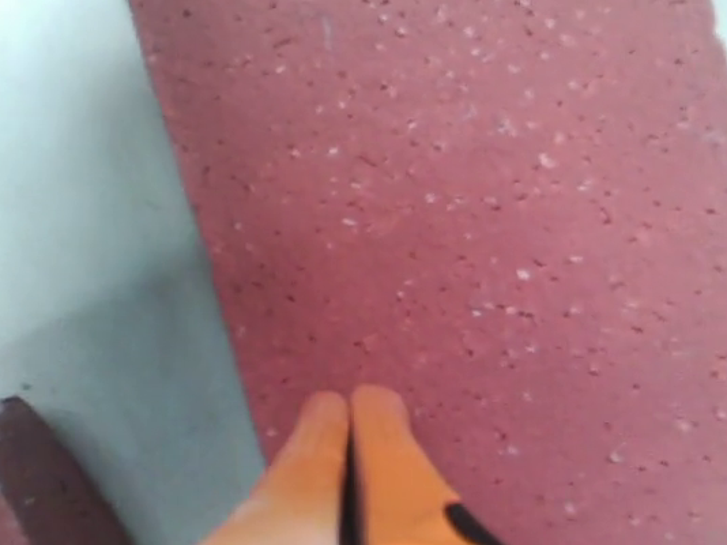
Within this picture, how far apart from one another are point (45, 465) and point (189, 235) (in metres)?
0.065

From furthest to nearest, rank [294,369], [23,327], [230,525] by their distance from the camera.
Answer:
[23,327], [294,369], [230,525]

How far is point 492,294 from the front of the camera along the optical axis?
0.134 metres

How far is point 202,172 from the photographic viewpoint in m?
0.129

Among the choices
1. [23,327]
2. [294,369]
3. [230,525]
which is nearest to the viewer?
[230,525]

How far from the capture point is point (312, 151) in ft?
0.431

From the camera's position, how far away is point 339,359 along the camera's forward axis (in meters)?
0.132

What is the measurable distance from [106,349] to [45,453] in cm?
3.0

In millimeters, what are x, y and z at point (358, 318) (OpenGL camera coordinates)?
(-1, -9, -132)

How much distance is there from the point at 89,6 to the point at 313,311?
11.1 centimetres

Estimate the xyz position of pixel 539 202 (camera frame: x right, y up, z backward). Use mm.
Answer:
(35, 14, -135)

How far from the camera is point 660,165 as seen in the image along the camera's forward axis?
137 millimetres

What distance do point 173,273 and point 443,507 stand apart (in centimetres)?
11.8

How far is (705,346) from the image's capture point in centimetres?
13.8

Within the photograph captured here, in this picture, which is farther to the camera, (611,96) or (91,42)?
(91,42)

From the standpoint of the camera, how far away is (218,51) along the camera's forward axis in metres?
0.129

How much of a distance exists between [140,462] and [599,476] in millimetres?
112

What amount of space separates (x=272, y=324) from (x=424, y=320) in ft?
0.098

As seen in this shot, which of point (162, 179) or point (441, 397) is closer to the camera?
point (441, 397)

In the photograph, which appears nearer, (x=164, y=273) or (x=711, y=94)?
(x=711, y=94)

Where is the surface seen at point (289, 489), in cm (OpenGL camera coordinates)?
(-0.9, -2.7, -8.3)

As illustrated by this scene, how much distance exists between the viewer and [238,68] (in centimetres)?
13.0

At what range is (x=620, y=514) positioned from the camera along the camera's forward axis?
0.137 meters
